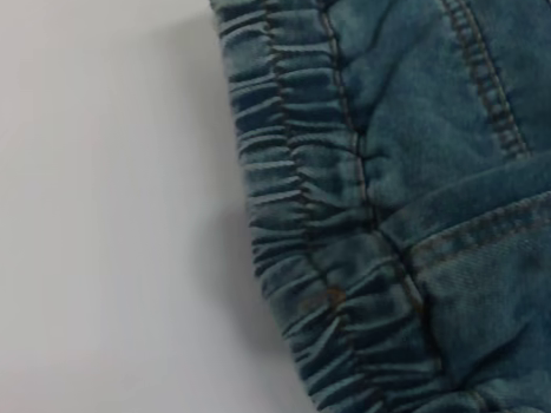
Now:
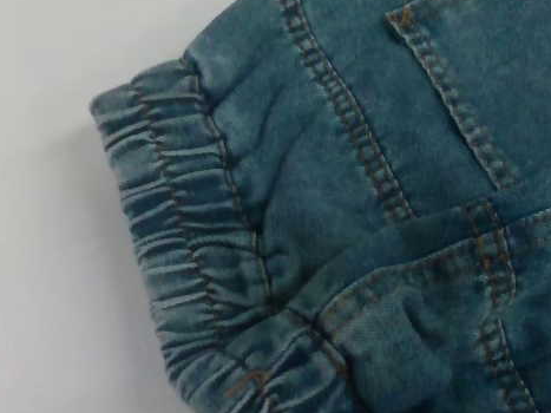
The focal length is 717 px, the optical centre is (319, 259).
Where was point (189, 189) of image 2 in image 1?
[296, 86]
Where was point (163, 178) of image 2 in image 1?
[272, 74]
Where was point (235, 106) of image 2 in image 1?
[351, 7]
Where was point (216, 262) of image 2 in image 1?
[314, 161]
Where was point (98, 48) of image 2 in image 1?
out of view
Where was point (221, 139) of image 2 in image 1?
[334, 38]
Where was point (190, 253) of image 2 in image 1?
[289, 150]
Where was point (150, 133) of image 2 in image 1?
[265, 25]
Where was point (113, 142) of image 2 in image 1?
[229, 30]
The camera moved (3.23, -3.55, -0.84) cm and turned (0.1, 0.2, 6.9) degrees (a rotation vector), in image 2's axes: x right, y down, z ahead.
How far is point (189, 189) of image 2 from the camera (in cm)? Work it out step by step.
Match in image 1: (296, 86)
Lens distortion: small
Without the rotation = (296, 86) rotated by (-0.1, -0.2, -6.9) degrees = (273, 91)
Disparity in y = 91 − 189 = -98 px
Pixels from centre = 91 − 259 = -168 px
Depth = (focal length × move down − pixels from centre × move ahead) / disparity = (717 × (-3.55) − (-168) × (-0.84)) / (-98) = (-2545.35 − 141.12) / (-98) = -2686.47 / (-98) = 27.4 cm
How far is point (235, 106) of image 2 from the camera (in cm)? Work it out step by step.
Match in image 1: (351, 7)
Lens distortion: small
Without the rotation = (351, 7) rotated by (-0.1, -0.2, -6.9) degrees = (318, 7)
Disparity in y = 7 − 106 = -99 px
Pixels from centre = 7 − 259 = -252 px
Depth = (focal length × move down − pixels from centre × move ahead) / disparity = (717 × (-3.55) − (-252) × (-0.84)) / (-99) = (-2545.35 − 211.68) / (-99) = -2757.03 / (-99) = 27.8 cm
